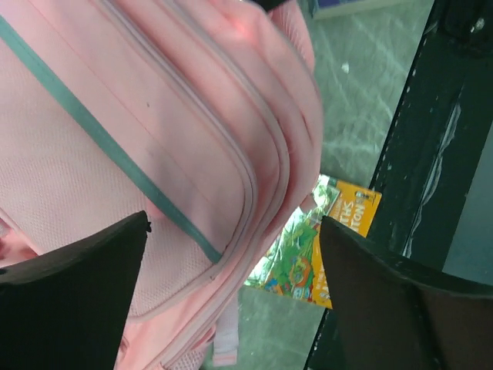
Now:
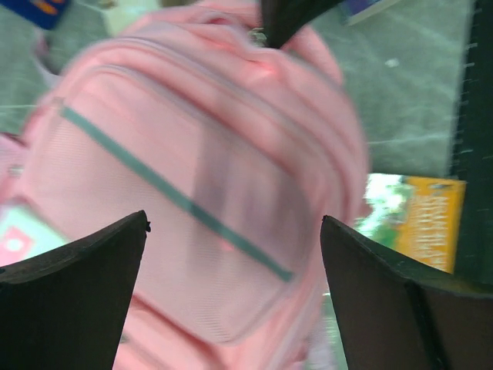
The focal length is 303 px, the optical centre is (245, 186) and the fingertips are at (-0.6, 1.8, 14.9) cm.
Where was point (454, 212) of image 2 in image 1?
[366, 221]
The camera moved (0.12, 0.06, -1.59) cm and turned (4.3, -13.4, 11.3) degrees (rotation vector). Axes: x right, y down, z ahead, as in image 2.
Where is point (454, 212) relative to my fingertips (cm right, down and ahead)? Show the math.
Match in image 1: (366, 221)
Lens distortion: small, but the point shifts too little to triangulate reliably
Estimated depth ≈ 29.0 cm
Right of the camera ≈ 20.3 cm
Down from the camera ≈ 2.5 cm
From the fingertips = (right, down, depth) - fingertips = (20.3, 2.5, 29.0) - (-0.6, 1.8, 14.9) = (20.9, 0.7, 14.1) cm
Between the fingers? no
